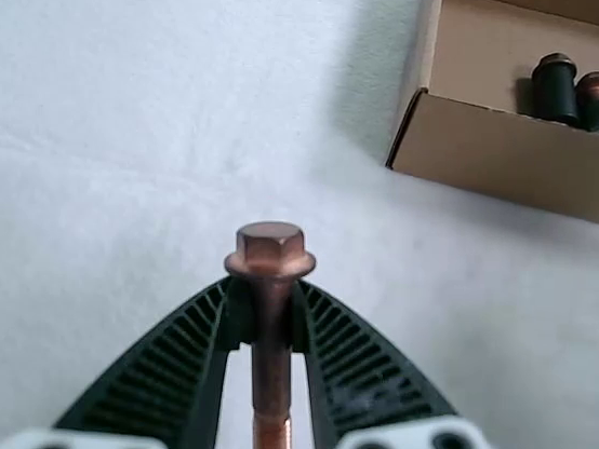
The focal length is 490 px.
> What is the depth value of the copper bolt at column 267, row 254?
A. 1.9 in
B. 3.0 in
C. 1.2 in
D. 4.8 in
D.
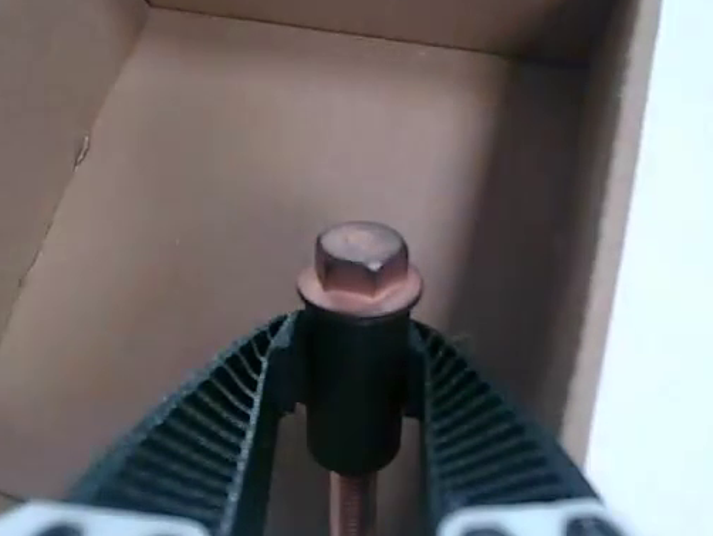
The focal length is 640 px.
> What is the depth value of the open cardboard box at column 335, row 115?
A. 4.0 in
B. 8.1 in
B.
